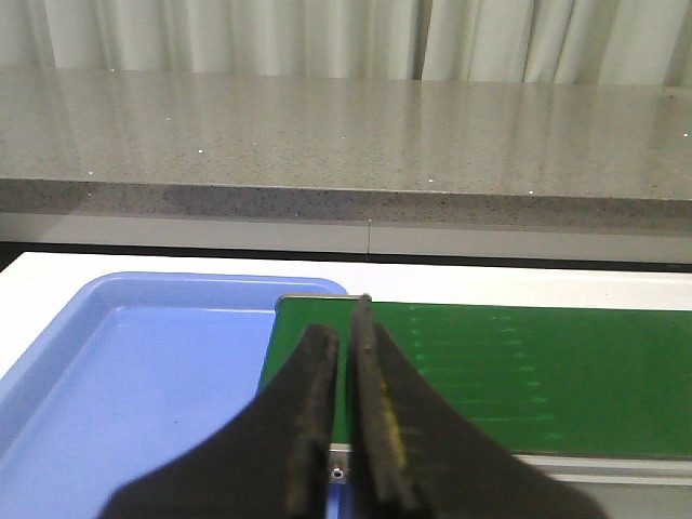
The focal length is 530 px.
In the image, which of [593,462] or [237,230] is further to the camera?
[237,230]

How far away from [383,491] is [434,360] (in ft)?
1.07

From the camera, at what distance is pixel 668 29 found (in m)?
1.08

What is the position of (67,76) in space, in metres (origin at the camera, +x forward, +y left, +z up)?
(1.095, 0.572, 0.326)

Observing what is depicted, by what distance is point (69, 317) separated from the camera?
0.48m

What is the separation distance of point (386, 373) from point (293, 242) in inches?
21.60

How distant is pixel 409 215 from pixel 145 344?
30.8 cm

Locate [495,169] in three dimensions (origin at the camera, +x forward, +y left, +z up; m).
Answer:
(0.667, -0.187, 0.083)

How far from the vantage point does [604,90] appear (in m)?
1.10

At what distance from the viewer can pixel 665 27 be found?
1.08m

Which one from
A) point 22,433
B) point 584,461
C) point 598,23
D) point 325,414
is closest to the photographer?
point 325,414

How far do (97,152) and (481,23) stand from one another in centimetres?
79.7

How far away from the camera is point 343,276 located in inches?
24.18

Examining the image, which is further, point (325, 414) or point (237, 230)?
point (237, 230)

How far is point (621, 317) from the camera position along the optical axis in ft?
1.40

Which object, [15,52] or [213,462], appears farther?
[15,52]

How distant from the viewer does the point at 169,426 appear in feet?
1.33

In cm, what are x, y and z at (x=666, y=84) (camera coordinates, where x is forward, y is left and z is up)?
(113.0, -67.6, 31.8)

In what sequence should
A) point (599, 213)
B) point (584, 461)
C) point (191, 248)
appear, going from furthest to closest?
point (191, 248) > point (599, 213) > point (584, 461)

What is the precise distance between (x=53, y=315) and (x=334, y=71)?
795 mm

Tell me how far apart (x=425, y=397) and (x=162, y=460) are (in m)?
0.35

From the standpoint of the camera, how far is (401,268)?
0.63m

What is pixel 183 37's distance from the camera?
3.696ft
